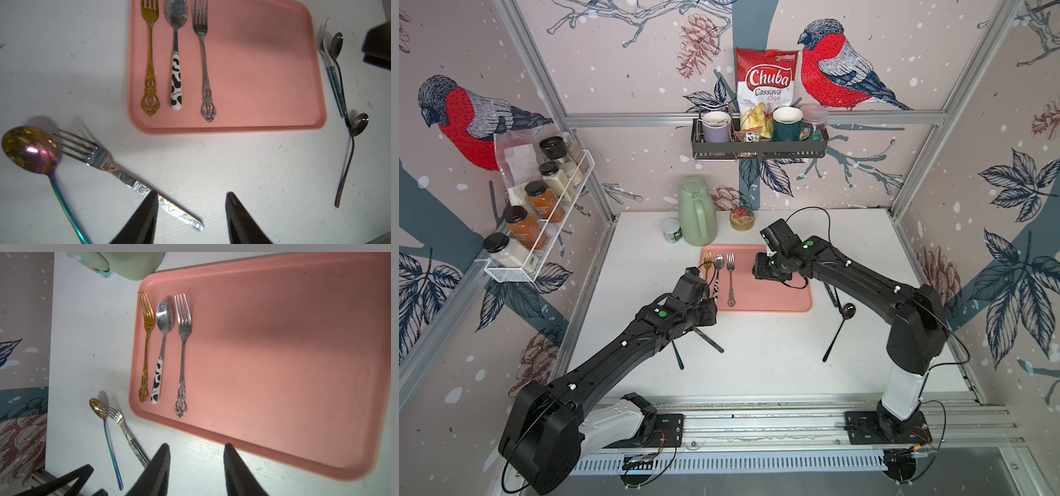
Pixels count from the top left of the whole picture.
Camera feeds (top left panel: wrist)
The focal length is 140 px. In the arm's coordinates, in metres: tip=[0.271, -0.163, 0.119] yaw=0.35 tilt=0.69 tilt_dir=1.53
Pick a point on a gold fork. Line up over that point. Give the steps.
Gold fork: at (150, 59)
Where the gripper would land: (171, 169)
Offset right in the picture ~ -0.036 m
Offset up in the picture ~ 0.150 m
Picture right, in the arm's axes = (cos(yaw), sin(yaw)) = (cos(0.35), sin(0.35)) = (0.939, 0.343)
Picture up, in the arm's axes = (-sin(yaw), cos(yaw)) = (-0.343, 0.939)
Move = offset right * picture right + offset up * picture up = -0.036 * (0.939, 0.343) + 0.150 * (-0.343, 0.939) = (-0.085, 0.129) m
Target = tip + move = (0.271, -0.163) + (-0.085, 0.129) = (0.186, -0.034) m
Length of the move = sqrt((-0.085)**2 + 0.129**2) = 0.154 m
Already lined up (within 0.02 m)? 0.154 >= 0.02, so no
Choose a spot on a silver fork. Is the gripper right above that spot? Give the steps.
Silver fork: at (203, 63)
Where the gripper would land: (171, 169)
Offset right in the picture ~ 0.050 m
Offset up in the picture ~ 0.158 m
Picture right, in the arm's axes = (cos(yaw), sin(yaw)) = (cos(0.35), sin(0.35)) = (0.939, 0.343)
Picture up, in the arm's axes = (-sin(yaw), cos(yaw)) = (-0.343, 0.939)
Move = offset right * picture right + offset up * picture up = 0.050 * (0.939, 0.343) + 0.158 * (-0.343, 0.939) = (-0.007, 0.166) m
Target = tip + move = (0.271, -0.163) + (-0.007, 0.166) = (0.264, 0.003) m
Length of the move = sqrt((-0.007)**2 + 0.166**2) = 0.166 m
Lined up (within 0.02 m)? 0.166 >= 0.02, so no
